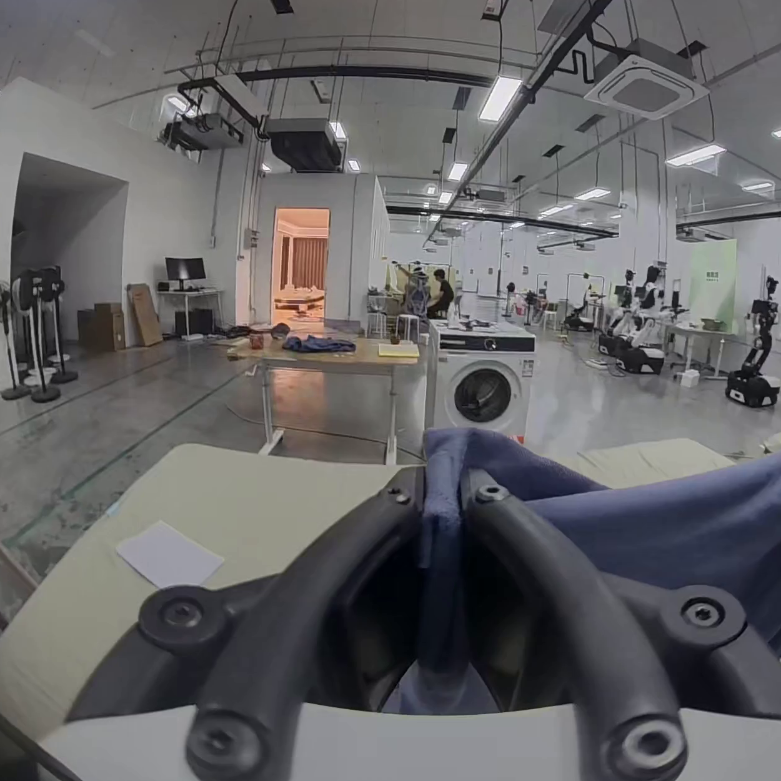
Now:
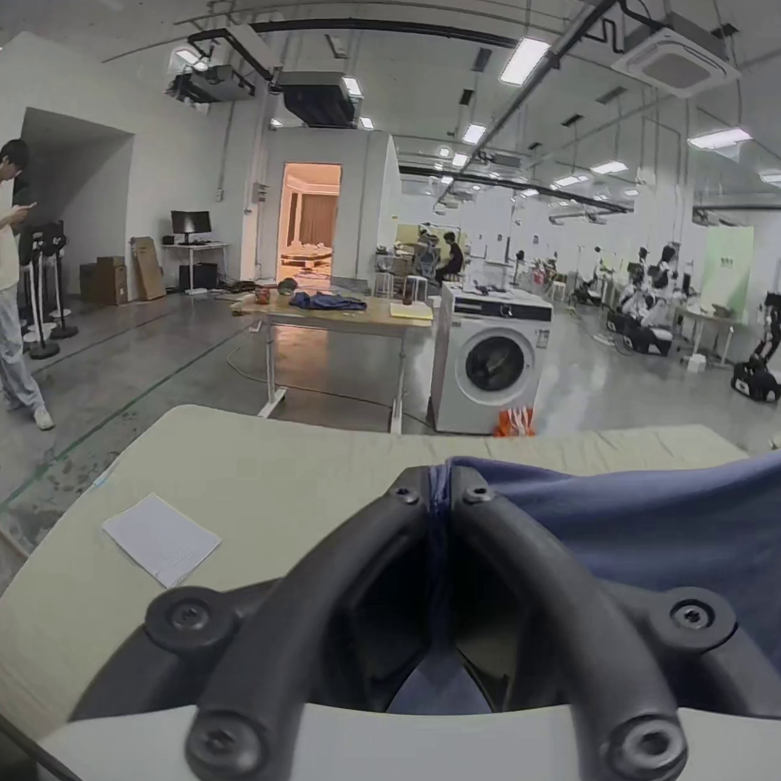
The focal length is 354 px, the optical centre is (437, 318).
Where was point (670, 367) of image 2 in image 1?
[665, 384]
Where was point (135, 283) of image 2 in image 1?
[132, 330]
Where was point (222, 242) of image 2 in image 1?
[216, 288]
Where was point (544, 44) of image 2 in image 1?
[517, 80]
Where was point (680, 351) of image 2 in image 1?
[674, 367]
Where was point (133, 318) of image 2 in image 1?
[131, 364]
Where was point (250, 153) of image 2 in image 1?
[241, 199]
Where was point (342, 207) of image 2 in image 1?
[333, 250]
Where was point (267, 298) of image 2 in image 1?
[260, 343]
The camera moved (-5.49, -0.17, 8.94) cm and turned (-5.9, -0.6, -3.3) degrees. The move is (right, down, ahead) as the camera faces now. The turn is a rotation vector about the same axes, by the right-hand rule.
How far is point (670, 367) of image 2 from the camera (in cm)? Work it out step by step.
In image 1: (665, 384)
Lens distortion: too large to triangulate
Depth by eye ≈ 403.0 cm
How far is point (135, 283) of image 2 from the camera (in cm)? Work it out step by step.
In image 1: (132, 330)
Lens distortion: too large to triangulate
Depth by eye ≈ 377.4 cm
